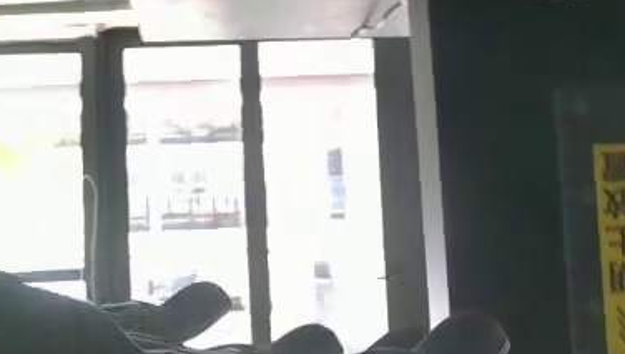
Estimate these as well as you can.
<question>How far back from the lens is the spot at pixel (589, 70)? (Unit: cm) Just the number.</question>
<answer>29</answer>
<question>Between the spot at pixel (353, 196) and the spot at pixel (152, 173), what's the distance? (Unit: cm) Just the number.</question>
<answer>53</answer>
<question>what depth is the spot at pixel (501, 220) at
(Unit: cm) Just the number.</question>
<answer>29</answer>
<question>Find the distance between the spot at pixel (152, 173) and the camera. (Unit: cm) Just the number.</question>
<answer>187</answer>
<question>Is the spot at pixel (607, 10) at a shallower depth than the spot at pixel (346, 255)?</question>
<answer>yes</answer>
